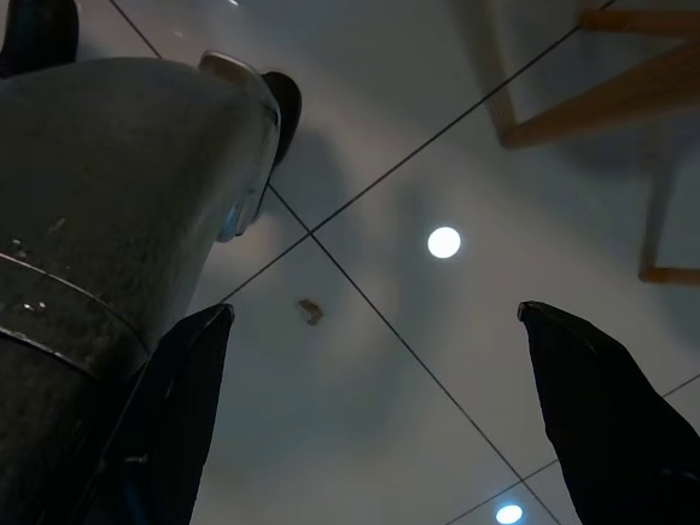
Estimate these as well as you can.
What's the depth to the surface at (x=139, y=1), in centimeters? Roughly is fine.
The surface at (x=139, y=1) appears at a camera distance of 51 cm.
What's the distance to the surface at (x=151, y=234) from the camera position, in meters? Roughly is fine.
From the lens, the surface at (x=151, y=234) is about 0.11 m away.
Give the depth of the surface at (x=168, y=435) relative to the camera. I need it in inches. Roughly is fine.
The surface at (x=168, y=435) has a depth from the camera of 3 in.
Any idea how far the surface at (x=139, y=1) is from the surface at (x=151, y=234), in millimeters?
Straight-line distance, the surface at (x=139, y=1) to the surface at (x=151, y=234): 514 mm.
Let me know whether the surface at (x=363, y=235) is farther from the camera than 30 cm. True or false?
True.
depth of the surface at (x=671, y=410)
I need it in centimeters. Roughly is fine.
In camera coordinates, the surface at (x=671, y=410) has a depth of 8 cm.
